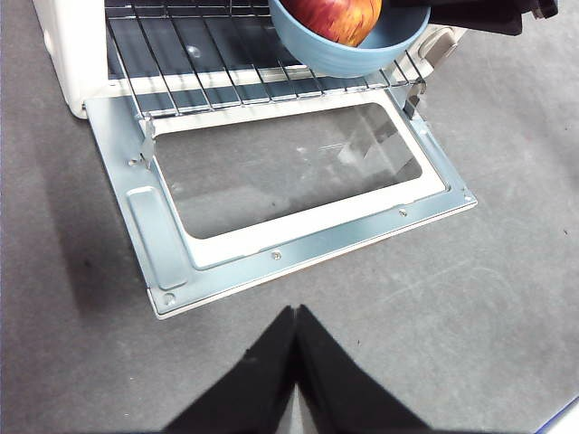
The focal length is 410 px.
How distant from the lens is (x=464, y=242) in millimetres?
410

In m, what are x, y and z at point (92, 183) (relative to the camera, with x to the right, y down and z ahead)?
(-0.151, -0.025, 0.306)

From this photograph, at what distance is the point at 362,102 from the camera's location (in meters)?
0.436

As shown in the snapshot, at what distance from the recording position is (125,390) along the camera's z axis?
0.253m

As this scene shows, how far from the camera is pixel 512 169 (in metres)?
0.492

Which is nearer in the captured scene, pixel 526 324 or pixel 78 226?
pixel 78 226

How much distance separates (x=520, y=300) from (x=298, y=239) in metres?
0.247

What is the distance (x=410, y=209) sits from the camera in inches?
13.74

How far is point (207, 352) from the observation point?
11.02 inches

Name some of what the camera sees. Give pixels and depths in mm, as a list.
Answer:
- bowl [348,54]: 282 mm

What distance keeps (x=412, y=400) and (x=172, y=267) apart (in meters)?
0.206

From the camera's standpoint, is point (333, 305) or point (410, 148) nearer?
point (333, 305)

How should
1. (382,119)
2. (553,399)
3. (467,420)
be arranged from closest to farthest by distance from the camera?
(467,420)
(553,399)
(382,119)

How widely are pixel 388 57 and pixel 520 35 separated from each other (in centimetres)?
49.9

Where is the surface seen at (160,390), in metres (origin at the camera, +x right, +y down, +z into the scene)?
(-0.085, 0.109, 0.260)

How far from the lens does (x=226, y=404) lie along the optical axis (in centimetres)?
7.4

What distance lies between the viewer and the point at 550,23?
2.381ft

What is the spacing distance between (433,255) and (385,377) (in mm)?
129
